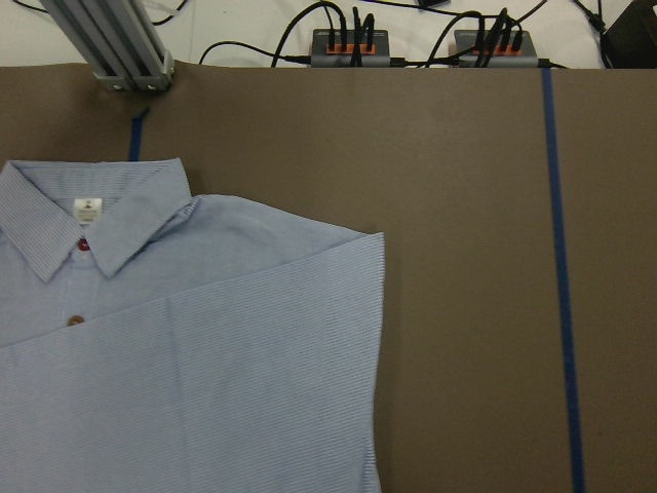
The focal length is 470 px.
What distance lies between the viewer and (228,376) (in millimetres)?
404

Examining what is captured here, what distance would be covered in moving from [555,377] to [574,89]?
278 millimetres

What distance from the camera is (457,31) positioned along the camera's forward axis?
577 millimetres

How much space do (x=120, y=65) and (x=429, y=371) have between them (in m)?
0.385

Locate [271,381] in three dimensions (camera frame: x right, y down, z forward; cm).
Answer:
(-4.9, 11.6, 40.3)

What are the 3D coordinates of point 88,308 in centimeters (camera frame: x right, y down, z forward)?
(-21.2, 5.6, 41.7)

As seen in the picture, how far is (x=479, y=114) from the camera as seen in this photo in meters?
0.462

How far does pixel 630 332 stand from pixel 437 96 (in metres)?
0.278

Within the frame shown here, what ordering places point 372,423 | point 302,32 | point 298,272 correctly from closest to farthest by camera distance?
1. point 372,423
2. point 298,272
3. point 302,32

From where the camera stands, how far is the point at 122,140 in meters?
0.455

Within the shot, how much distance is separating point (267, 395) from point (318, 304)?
0.088 metres

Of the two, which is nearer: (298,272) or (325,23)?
(298,272)

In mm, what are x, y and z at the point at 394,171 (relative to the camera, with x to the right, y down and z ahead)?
(61, -70, 449)

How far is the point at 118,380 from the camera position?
403 mm

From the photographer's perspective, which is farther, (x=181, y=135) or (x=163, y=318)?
(x=181, y=135)

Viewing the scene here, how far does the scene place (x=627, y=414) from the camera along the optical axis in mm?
398

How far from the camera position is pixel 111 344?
410 mm

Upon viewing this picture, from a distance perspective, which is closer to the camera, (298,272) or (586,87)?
(298,272)

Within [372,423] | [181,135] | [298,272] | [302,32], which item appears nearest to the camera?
[372,423]

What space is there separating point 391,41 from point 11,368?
0.537 m

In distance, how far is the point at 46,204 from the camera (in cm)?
43.6

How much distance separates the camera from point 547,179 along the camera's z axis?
44.7 centimetres

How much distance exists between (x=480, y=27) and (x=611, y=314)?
34.2cm
